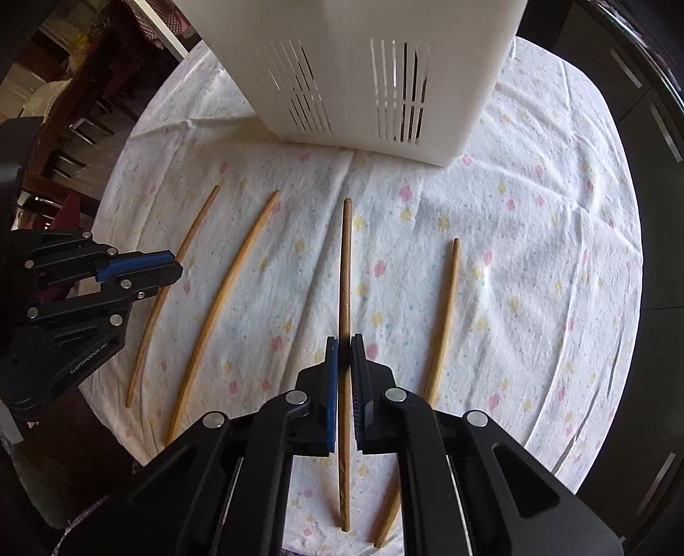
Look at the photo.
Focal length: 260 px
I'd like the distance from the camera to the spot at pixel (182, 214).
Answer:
18.5cm
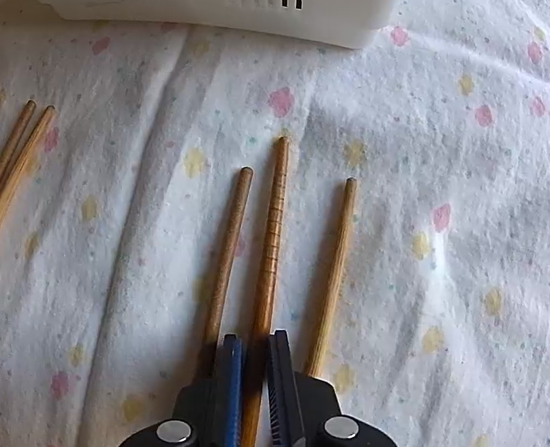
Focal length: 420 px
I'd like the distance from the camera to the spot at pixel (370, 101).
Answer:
13.7cm
